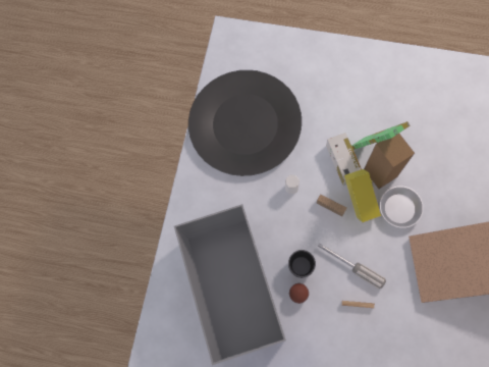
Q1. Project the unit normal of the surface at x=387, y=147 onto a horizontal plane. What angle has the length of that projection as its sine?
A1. 1°

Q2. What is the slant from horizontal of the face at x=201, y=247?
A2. 0°

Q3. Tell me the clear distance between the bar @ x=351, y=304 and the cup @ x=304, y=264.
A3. 7.9 cm

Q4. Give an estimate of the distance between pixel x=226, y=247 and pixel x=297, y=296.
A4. 18.0 cm

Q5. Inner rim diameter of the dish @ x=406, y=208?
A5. 8.4 cm

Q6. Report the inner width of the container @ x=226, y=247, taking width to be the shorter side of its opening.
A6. 12.7 cm

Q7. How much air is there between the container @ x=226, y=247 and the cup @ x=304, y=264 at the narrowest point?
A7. 4.8 cm

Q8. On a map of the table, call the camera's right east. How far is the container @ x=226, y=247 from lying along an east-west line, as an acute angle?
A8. 73°

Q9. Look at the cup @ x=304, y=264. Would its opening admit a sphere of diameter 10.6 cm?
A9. no

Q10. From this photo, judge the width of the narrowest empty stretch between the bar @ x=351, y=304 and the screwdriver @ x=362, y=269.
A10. 2.9 cm

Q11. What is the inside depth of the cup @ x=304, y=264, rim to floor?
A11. 4.1 cm

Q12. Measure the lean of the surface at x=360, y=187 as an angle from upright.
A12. 60°

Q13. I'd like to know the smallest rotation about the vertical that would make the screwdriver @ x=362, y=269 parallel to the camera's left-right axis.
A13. 33°

